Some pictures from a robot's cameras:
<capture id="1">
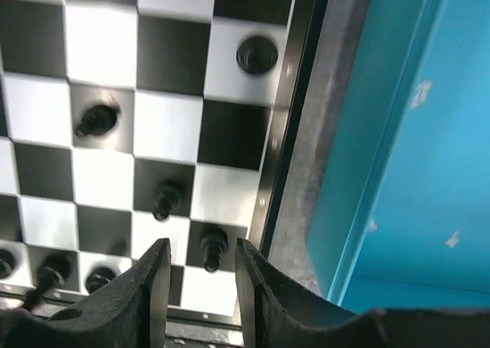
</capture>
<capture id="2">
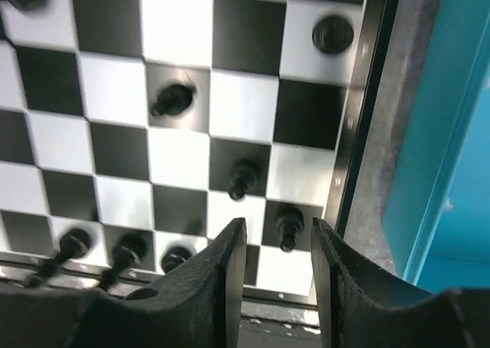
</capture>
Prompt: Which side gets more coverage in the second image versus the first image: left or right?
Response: Left.

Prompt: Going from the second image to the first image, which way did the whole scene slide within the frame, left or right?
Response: Left.

